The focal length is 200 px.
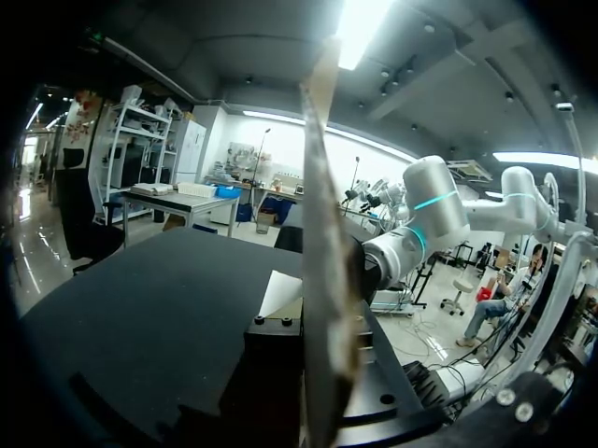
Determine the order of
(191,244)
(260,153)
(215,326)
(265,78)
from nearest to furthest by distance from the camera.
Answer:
(215,326) → (191,244) → (265,78) → (260,153)

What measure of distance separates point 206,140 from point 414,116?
456.8cm

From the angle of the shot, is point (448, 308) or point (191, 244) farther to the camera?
point (448, 308)

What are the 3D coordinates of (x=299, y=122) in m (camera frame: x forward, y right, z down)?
(4.253, -0.206, -2.638)

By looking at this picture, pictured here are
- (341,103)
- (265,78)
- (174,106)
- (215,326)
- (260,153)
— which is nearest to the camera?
(215,326)

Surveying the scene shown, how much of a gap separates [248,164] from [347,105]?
108.67 inches

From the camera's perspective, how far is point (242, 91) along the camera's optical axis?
347.5cm

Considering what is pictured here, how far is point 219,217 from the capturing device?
11.568 ft

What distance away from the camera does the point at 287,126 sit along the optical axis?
4.336m

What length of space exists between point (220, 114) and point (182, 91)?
1.180 meters

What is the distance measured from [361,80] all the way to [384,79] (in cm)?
46.2

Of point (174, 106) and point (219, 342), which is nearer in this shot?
point (219, 342)

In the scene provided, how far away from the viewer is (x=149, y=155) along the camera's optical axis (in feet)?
7.853

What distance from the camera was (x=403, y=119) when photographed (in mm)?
3631

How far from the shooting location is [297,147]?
4.457 m

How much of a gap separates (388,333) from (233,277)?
1521 mm

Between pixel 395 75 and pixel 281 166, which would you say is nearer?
pixel 395 75

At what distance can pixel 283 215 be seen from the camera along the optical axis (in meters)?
4.215

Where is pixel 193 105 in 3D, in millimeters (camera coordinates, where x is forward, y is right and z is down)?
(3275, -2642, -2930)

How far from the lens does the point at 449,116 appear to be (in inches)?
100.78

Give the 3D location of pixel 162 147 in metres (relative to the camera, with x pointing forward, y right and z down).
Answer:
(2.362, -2.414, -1.397)

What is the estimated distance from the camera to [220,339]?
10.15 inches

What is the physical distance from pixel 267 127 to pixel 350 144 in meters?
2.126
